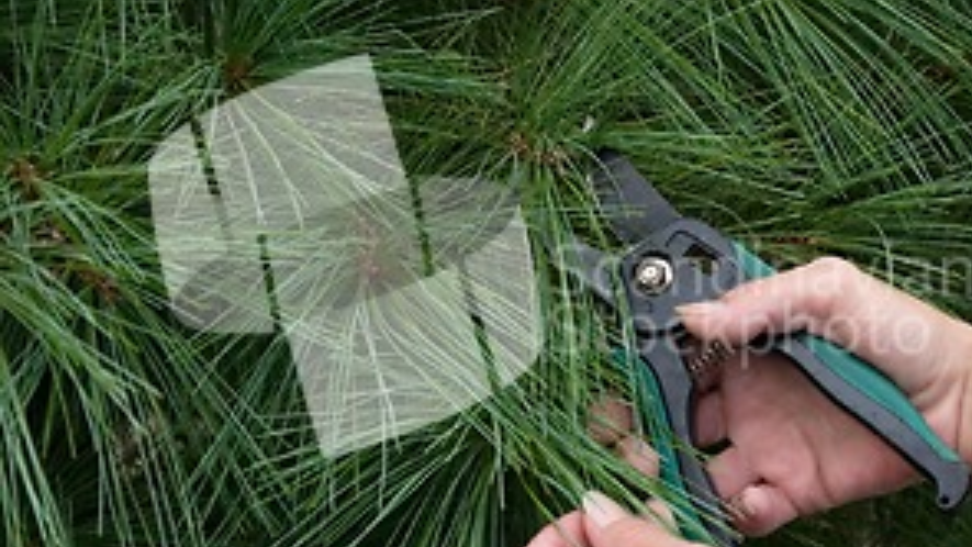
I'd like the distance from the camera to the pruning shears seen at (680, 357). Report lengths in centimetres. 150.5 centimetres
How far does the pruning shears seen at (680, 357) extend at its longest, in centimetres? 19.5 centimetres
